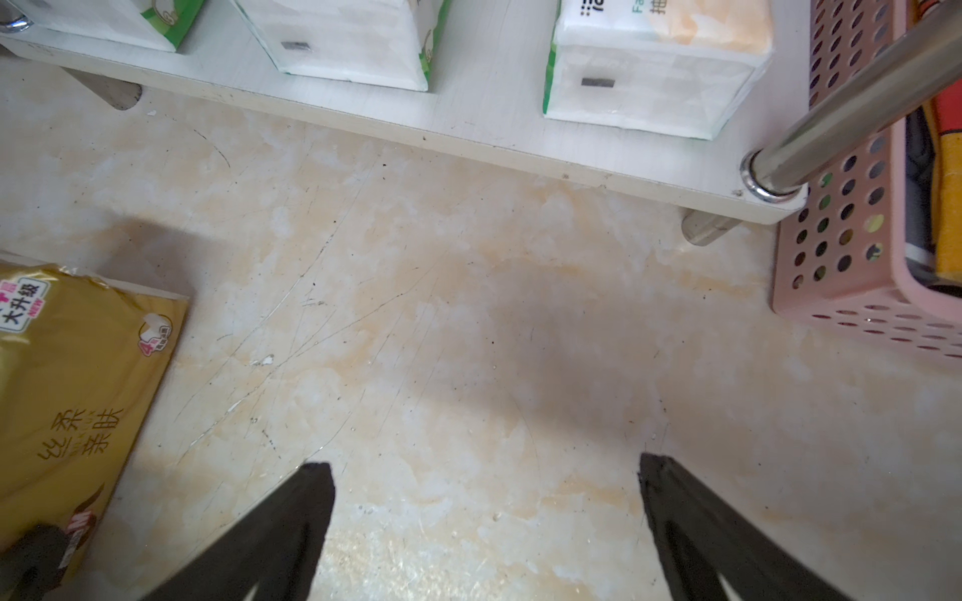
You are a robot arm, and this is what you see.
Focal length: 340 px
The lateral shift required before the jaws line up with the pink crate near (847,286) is seven inches right.
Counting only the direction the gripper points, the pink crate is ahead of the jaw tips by four inches.
